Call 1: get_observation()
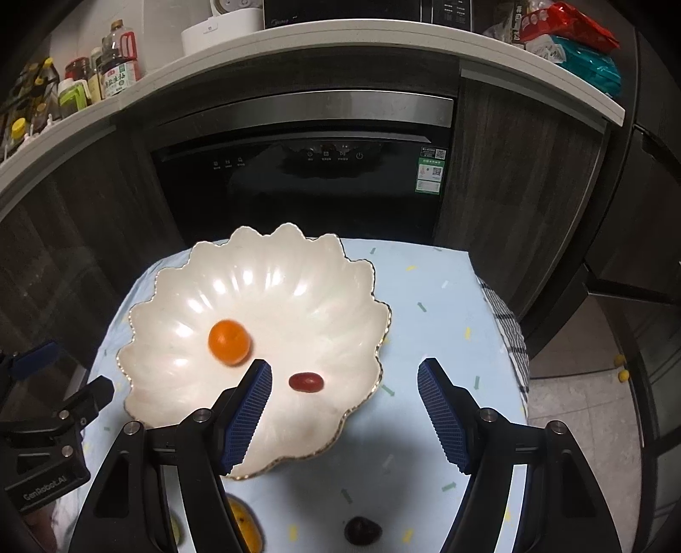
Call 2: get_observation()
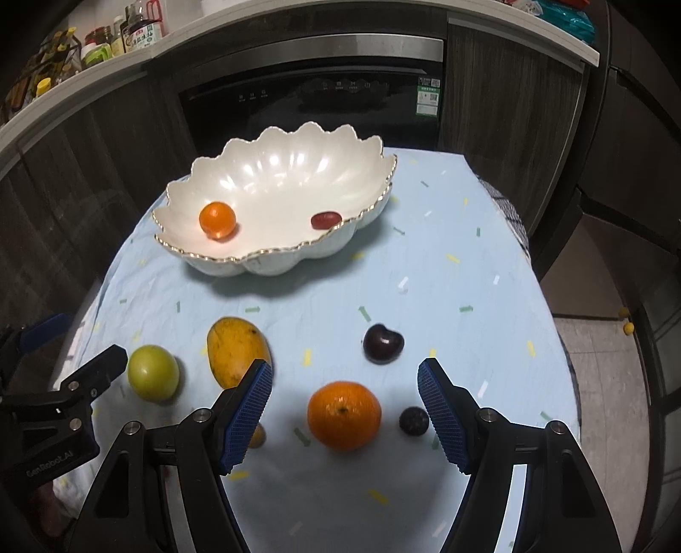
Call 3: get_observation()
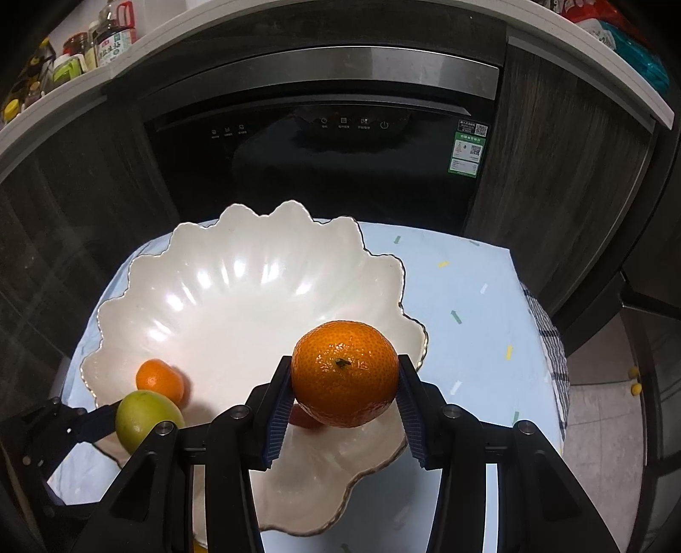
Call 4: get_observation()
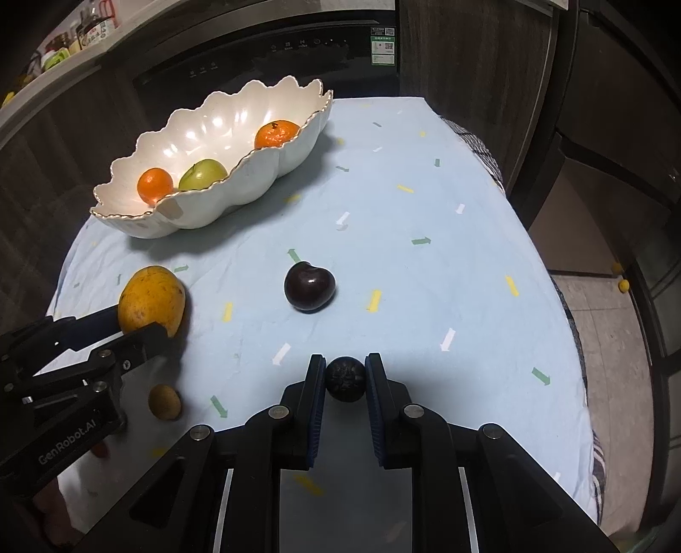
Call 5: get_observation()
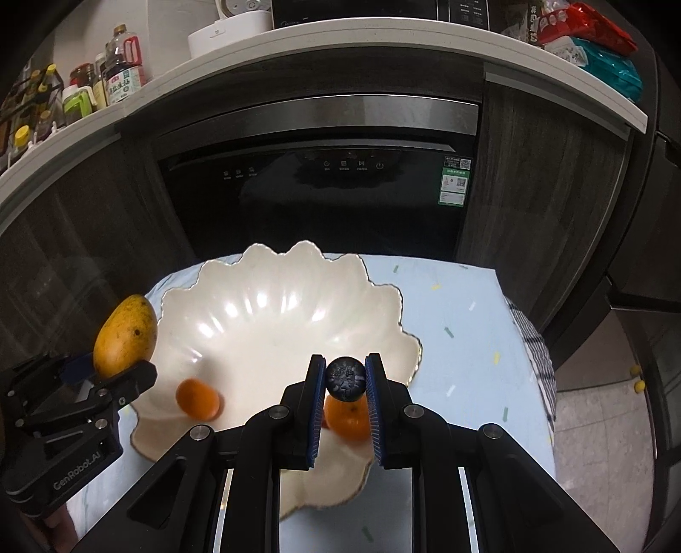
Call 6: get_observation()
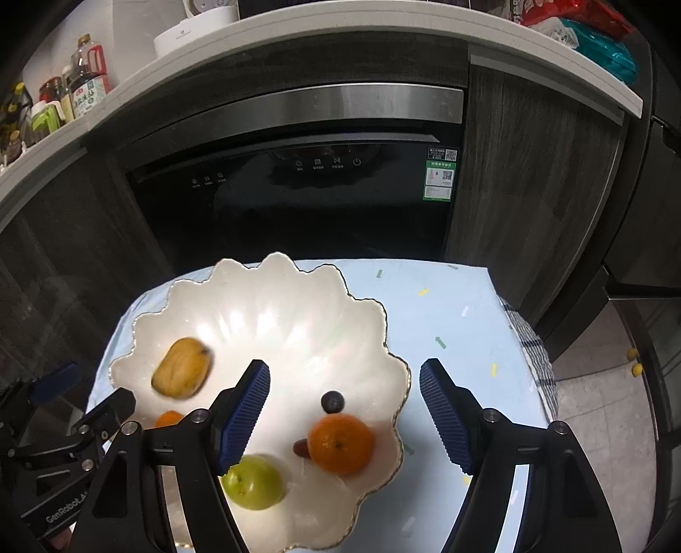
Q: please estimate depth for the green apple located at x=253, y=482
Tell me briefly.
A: About 14.2 centimetres from the camera.
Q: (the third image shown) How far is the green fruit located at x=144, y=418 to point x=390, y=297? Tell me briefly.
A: About 18.2 centimetres.
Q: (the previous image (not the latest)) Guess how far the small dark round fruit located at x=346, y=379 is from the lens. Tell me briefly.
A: It's about 11.0 centimetres away.
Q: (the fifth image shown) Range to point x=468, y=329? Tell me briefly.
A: Maybe 27.7 centimetres.
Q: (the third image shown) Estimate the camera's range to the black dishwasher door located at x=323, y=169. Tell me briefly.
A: Somewhere near 37.4 centimetres.
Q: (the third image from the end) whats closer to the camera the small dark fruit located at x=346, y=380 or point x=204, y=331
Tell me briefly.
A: The small dark fruit located at x=346, y=380 is nearer the lens.
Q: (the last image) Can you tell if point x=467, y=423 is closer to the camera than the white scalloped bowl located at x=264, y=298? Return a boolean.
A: True
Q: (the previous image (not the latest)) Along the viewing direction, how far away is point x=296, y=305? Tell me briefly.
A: 30.0 centimetres from the camera.
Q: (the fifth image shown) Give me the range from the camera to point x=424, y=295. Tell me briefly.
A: It's 31.9 centimetres away.
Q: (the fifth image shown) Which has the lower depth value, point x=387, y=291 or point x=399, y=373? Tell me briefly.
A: That's point x=399, y=373.
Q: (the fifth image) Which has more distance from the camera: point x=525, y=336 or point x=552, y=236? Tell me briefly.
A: point x=552, y=236
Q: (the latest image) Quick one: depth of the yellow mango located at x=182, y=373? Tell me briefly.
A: It's 21.3 centimetres away.
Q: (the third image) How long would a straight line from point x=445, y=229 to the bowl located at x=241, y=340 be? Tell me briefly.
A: Around 36.0 centimetres, point to point.
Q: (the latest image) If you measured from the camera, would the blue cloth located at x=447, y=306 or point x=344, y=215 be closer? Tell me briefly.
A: The blue cloth located at x=447, y=306 is closer to the camera.
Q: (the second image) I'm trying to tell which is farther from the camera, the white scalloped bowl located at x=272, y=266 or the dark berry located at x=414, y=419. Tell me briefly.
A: The white scalloped bowl, it's more distant.
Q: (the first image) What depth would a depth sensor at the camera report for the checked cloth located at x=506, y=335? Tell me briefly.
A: Approximately 27.5 centimetres.
